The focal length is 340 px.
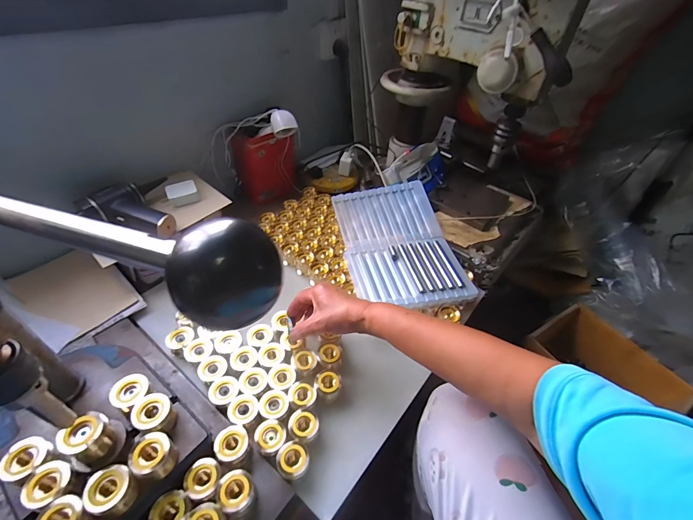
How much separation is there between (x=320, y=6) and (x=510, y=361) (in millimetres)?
867

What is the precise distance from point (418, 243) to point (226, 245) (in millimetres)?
633

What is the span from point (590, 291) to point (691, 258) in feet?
0.857

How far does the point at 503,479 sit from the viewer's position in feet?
1.285

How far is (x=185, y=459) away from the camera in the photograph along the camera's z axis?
39.5cm

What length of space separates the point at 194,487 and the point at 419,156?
2.552ft

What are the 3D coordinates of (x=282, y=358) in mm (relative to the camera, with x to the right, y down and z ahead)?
(-101, 156, 529)

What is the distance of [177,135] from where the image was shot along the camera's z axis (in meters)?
0.707

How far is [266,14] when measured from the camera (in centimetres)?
71.7

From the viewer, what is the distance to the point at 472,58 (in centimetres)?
62.9

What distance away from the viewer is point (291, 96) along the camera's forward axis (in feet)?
2.769

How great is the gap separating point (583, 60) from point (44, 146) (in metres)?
1.180

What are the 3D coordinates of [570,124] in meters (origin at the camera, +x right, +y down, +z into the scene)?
(0.682, -0.414, 1.026)

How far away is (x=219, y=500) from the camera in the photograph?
1.238 feet

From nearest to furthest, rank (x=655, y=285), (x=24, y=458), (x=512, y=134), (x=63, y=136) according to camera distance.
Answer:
(x=24, y=458)
(x=63, y=136)
(x=512, y=134)
(x=655, y=285)

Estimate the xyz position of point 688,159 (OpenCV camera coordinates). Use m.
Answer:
(0.921, -0.270, 0.905)

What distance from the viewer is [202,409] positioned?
0.476 m

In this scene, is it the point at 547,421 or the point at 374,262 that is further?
the point at 374,262

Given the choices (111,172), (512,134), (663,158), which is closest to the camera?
(111,172)

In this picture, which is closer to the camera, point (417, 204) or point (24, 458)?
point (24, 458)

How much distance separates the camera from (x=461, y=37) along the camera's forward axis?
0.624m

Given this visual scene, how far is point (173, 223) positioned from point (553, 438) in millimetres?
633
